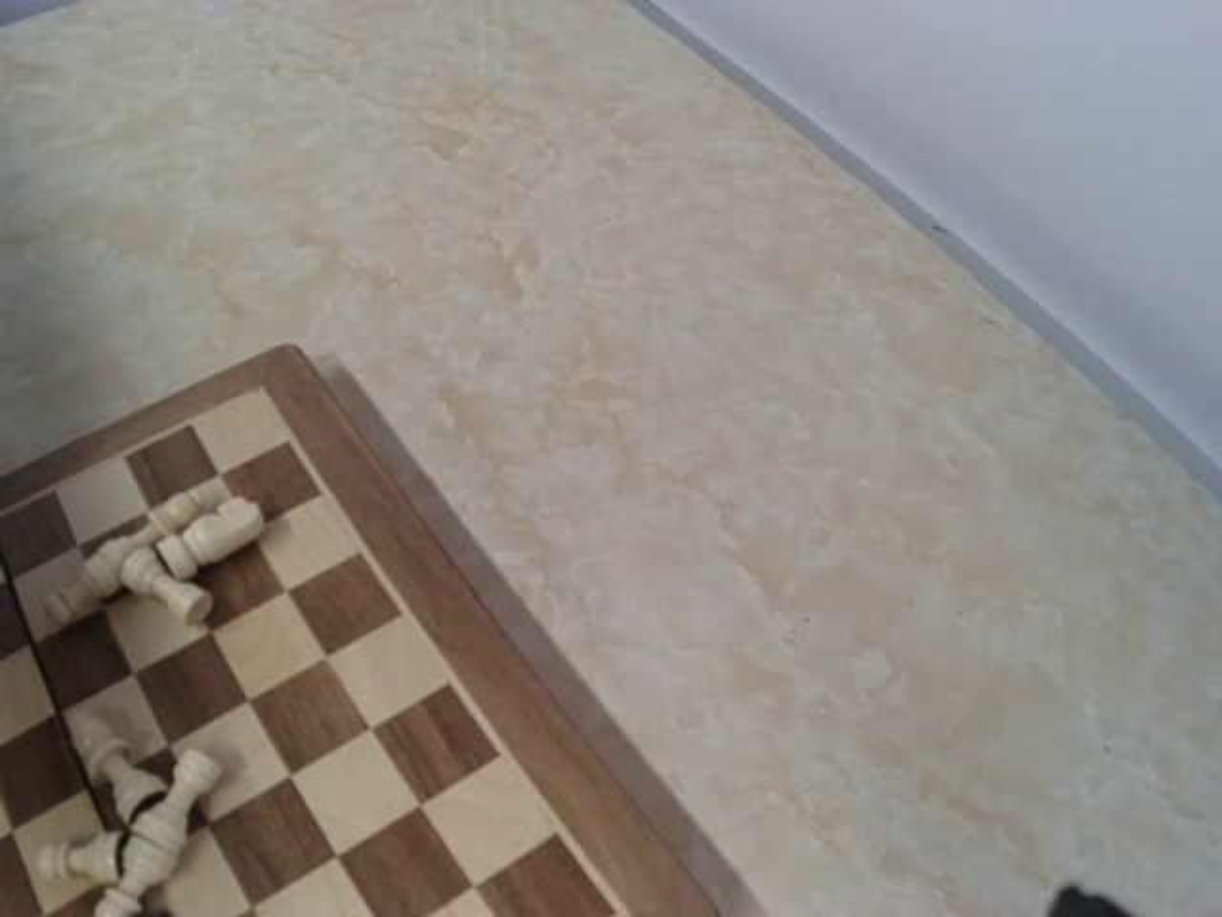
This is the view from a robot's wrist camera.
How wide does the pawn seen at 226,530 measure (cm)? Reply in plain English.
In reality, the pawn seen at 226,530 is 1.7 cm wide.
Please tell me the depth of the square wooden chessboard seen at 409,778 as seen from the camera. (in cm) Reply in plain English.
Looking through the camera, the square wooden chessboard seen at 409,778 is about 29.3 cm away.
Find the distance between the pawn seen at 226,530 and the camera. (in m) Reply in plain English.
The estimated depth of the pawn seen at 226,530 from the camera is 0.329 m.
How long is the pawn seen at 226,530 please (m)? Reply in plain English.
The longest side of the pawn seen at 226,530 is approximately 0.038 m.
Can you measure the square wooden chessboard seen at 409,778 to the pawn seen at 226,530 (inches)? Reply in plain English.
The distance of the square wooden chessboard seen at 409,778 from the pawn seen at 226,530 is about 4.3 in.
